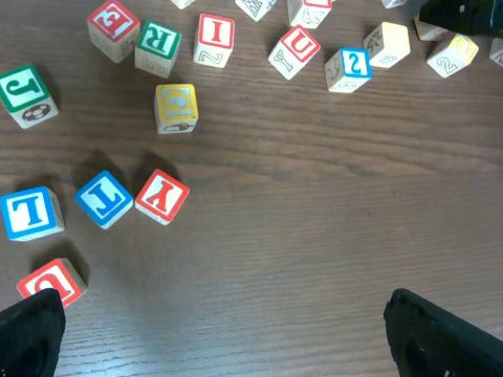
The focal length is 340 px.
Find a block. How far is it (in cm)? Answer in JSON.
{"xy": [20, 87], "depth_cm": 23.9}
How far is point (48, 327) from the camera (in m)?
0.090
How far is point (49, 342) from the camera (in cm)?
9.0
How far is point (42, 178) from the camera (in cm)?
26.1
